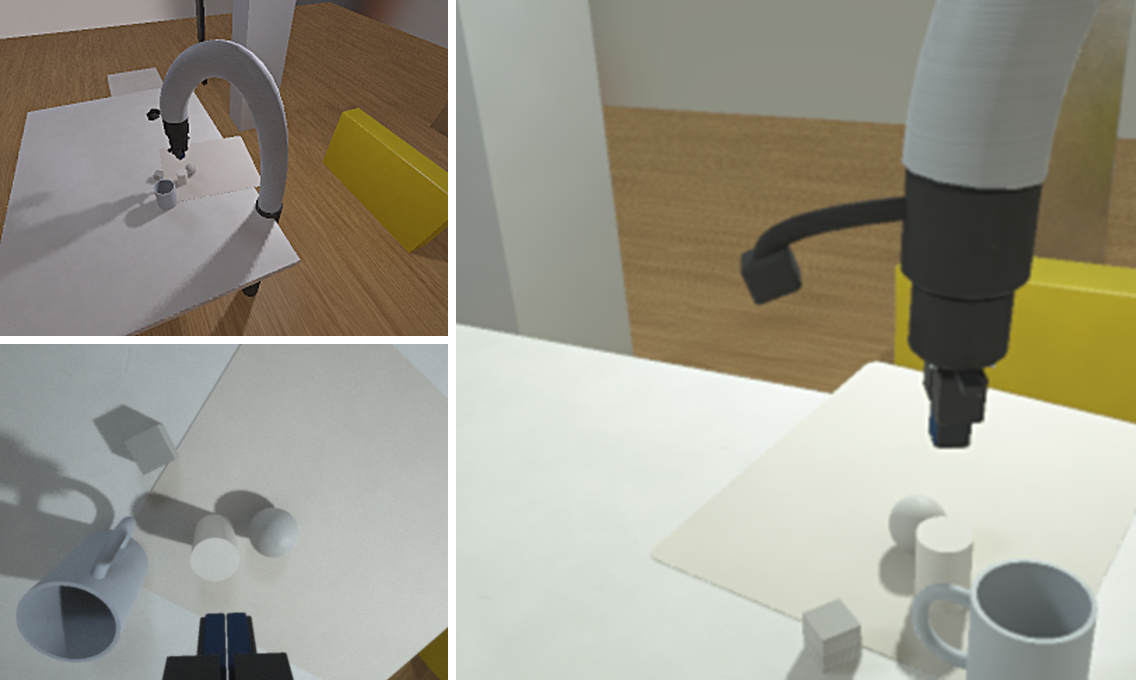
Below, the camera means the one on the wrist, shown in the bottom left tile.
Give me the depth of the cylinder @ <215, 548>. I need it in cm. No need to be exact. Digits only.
20
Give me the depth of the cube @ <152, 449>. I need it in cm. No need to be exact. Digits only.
19
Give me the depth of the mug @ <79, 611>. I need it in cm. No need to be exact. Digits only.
23
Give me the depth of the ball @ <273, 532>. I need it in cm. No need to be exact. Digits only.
21
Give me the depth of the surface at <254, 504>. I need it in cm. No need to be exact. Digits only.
24
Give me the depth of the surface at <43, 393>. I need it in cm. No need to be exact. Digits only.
21
